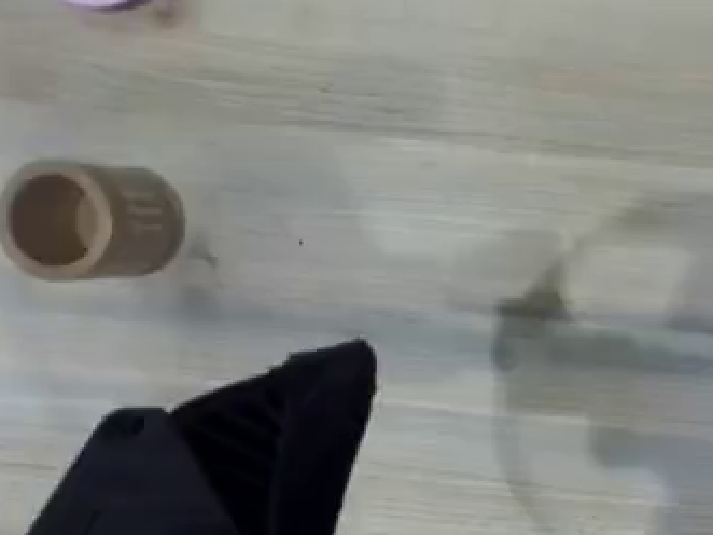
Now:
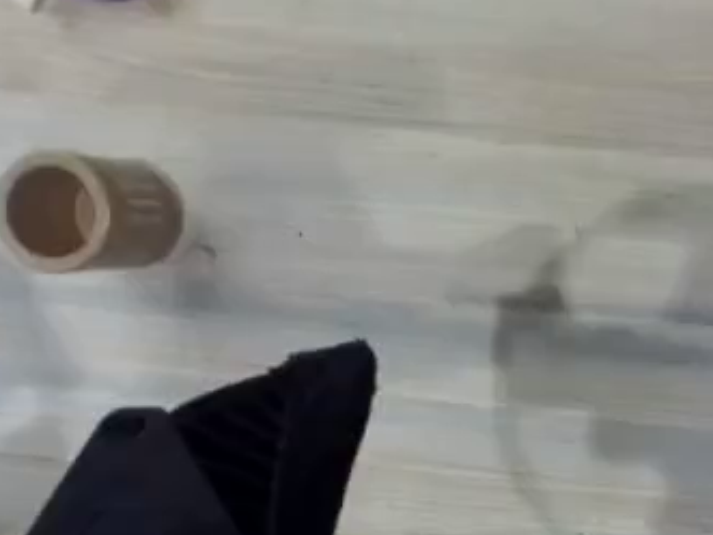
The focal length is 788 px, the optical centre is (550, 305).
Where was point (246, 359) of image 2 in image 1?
[247, 367]
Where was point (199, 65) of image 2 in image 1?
[201, 75]
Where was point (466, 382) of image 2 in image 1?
[465, 390]
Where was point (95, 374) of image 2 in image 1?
[96, 382]
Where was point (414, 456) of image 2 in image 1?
[414, 464]
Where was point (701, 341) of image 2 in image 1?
[701, 349]
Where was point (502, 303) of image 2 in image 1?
[502, 310]
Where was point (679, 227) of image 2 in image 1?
[678, 236]
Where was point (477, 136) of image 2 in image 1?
[477, 146]
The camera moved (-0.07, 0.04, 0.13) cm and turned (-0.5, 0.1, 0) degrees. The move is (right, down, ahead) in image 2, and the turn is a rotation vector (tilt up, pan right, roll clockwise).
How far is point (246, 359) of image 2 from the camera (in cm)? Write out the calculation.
Match in image 1: (247, 367)
Lens distortion: small
Without the rotation = (247, 367) rotated by (0.5, -0.1, 0) degrees = (246, 360)
Parallax in y = 360 - 359 = 1 px, too small to triangulate
Depth by eye ≈ 43.6 cm
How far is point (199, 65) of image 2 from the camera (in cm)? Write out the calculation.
Match in image 1: (201, 75)
Lens distortion: small
Without the rotation = (201, 75) rotated by (0.5, -0.1, 0) degrees = (198, 67)
Parallax in y = 67 - 65 = 2 px, too small to triangulate
Depth by eye ≈ 42.0 cm
